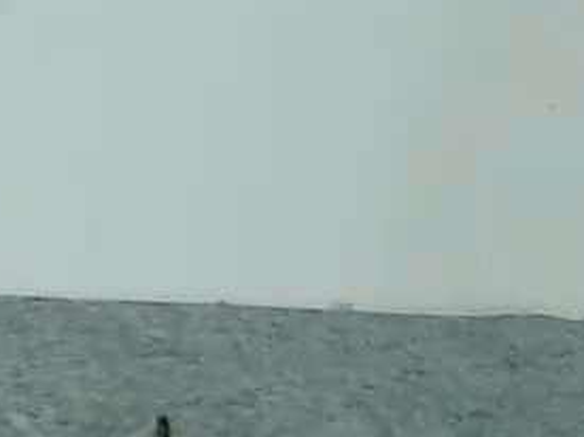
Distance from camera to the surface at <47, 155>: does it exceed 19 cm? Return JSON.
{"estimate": true}
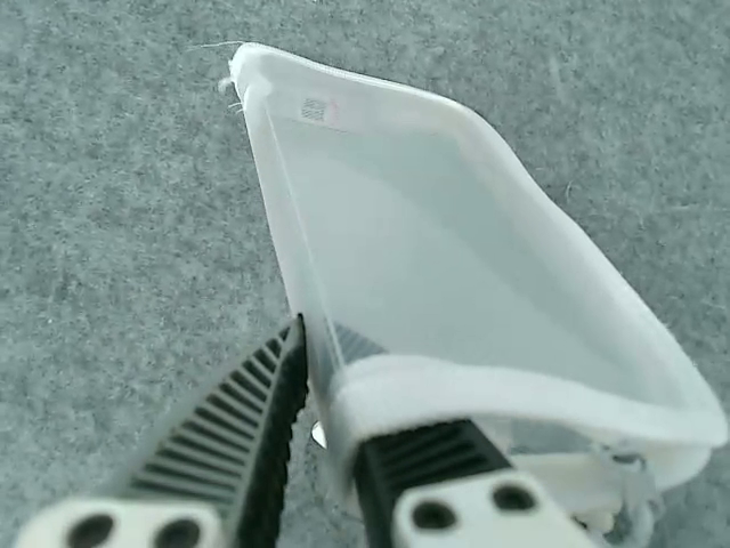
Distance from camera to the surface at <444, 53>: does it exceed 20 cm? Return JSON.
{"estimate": true}
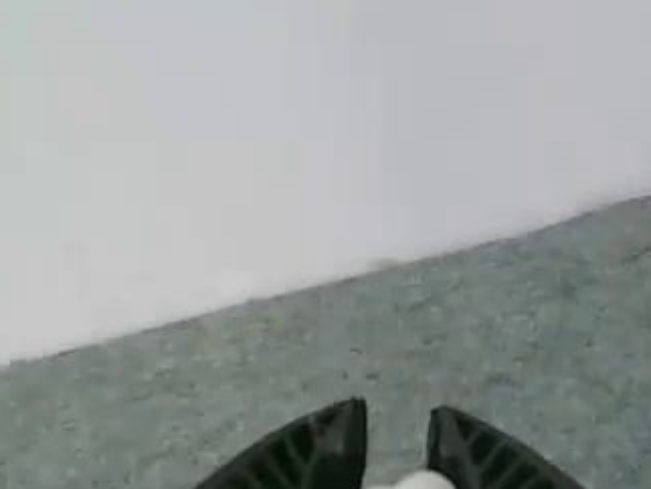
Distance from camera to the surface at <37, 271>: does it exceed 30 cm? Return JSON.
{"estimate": true}
